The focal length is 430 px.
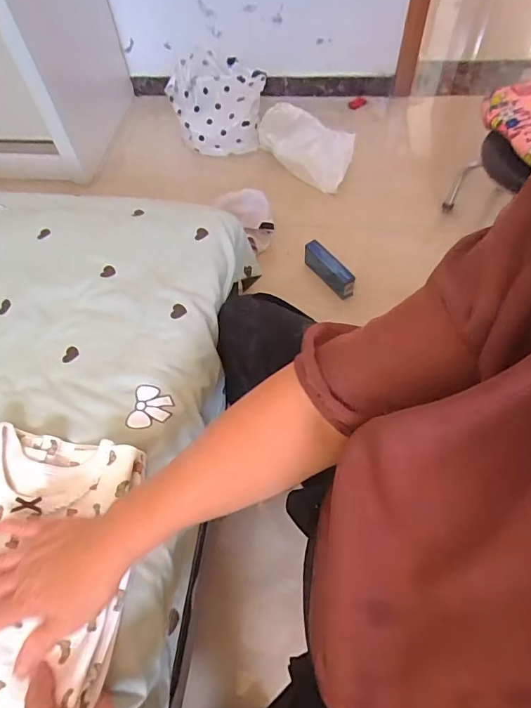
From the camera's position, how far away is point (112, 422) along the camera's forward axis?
537mm

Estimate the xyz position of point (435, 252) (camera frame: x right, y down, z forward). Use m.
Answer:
(0.496, -0.299, 1.259)

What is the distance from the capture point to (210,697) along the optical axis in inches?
31.38

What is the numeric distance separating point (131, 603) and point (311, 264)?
97.8cm

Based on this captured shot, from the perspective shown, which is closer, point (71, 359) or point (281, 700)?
point (281, 700)

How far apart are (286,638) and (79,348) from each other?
0.68 meters

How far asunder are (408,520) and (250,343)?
0.36 metres

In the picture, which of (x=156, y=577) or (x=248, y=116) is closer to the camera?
(x=156, y=577)

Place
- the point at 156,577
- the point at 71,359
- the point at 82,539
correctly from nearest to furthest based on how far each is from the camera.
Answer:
the point at 82,539
the point at 156,577
the point at 71,359

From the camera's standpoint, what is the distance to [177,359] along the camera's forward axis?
1.923ft

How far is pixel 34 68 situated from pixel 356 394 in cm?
155.7

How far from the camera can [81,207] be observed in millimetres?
776

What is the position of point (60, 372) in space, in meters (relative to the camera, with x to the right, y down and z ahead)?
(-0.281, 0.024, 0.586)

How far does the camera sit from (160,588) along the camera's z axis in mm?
483

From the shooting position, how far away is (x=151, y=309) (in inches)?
24.44

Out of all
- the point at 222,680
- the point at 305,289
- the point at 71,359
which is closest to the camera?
the point at 71,359

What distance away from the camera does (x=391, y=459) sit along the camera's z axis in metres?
0.27

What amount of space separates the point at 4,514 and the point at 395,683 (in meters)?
0.41

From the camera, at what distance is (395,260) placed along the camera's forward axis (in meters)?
1.25

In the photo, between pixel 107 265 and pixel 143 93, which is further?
pixel 143 93

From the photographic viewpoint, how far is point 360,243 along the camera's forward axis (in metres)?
1.24

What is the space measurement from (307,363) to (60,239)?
22.85 inches

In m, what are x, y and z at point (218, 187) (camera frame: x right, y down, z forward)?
(-0.190, -0.678, 1.705)
